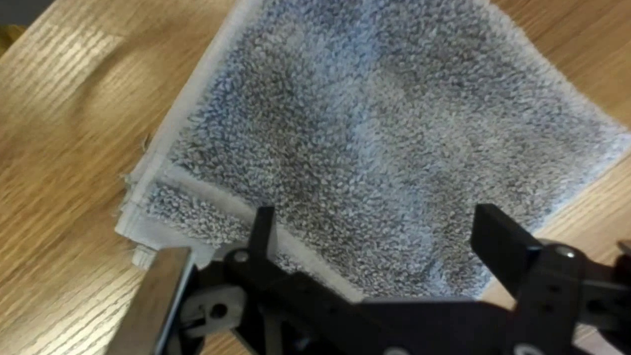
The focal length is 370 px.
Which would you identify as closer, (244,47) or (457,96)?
(244,47)

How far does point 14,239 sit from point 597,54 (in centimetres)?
30.8

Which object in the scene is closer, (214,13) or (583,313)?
(583,313)

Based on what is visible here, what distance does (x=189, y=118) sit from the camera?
158 mm

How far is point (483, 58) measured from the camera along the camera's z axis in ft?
0.545

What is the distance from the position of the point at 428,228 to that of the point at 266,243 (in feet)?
0.320

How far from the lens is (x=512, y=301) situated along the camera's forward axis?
8.45 inches

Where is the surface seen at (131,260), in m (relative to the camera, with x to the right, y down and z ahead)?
(-0.098, 0.044, 0.196)

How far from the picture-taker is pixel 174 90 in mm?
170

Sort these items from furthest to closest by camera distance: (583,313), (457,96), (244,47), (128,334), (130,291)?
(130,291) > (457,96) > (244,47) > (583,313) > (128,334)

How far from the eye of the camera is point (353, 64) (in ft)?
0.537

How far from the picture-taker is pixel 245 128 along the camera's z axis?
0.533 ft

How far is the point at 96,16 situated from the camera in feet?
0.519

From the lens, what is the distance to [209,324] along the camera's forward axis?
0.367 feet

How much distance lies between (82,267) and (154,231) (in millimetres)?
60

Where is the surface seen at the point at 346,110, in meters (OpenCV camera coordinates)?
(0.014, -0.031, 0.169)

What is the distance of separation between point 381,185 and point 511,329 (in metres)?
0.110

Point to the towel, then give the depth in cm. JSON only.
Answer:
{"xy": [369, 122], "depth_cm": 17.3}
